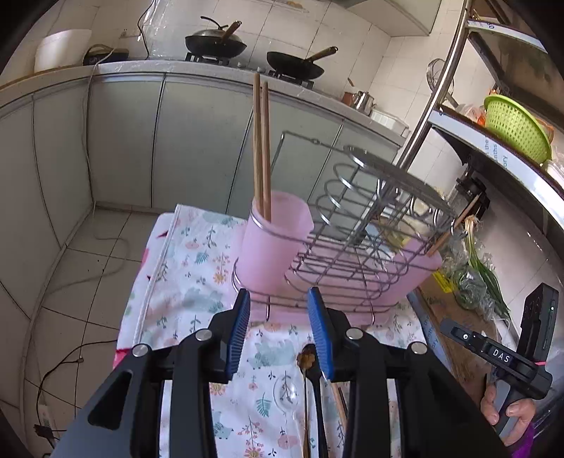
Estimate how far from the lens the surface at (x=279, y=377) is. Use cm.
The depth is 23.4 centimetres.
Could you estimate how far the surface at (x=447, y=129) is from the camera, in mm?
Depth: 358 millimetres.
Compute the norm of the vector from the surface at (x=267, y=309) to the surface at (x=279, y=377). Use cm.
9.2 centimetres
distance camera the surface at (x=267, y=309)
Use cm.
Roughly 26.5 centimetres from the viewpoint.
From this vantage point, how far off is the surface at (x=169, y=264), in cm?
Around 29.5 centimetres.
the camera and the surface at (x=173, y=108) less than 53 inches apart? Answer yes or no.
Yes
